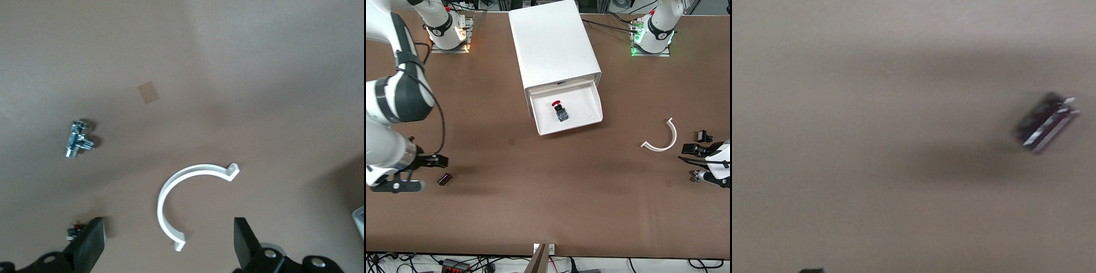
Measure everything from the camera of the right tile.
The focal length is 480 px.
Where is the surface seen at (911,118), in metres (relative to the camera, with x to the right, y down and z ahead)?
(-0.001, -0.017, 0.431)

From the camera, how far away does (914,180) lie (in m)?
0.44

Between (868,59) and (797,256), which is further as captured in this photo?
(797,256)

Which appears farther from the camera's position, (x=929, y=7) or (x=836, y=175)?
(x=836, y=175)

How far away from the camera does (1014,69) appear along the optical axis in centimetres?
40.8

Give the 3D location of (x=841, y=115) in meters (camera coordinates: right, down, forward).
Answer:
(-0.062, -0.019, 0.440)

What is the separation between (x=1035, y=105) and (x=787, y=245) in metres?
0.27

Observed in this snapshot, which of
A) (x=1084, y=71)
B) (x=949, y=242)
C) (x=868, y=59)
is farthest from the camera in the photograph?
(x=949, y=242)

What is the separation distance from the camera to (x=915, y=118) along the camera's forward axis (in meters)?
0.43

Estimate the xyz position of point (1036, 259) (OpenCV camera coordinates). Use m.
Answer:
(0.117, 0.118, 0.445)

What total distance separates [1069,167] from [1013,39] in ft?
0.42

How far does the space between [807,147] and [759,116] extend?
49mm

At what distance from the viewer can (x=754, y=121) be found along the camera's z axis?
45.3 cm

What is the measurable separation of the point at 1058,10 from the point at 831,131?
0.23 meters

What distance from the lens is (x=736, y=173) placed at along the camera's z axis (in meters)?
0.47

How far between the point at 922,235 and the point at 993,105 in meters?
0.14

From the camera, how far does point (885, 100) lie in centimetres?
43.1

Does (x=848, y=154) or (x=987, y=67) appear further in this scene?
(x=848, y=154)

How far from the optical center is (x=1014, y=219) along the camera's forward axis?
439 mm

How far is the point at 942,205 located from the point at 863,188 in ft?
0.24

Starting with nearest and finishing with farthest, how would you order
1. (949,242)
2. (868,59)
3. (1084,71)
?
(1084,71)
(868,59)
(949,242)

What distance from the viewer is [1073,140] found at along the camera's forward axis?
16.29 inches

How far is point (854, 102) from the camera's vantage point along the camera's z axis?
1.429 feet
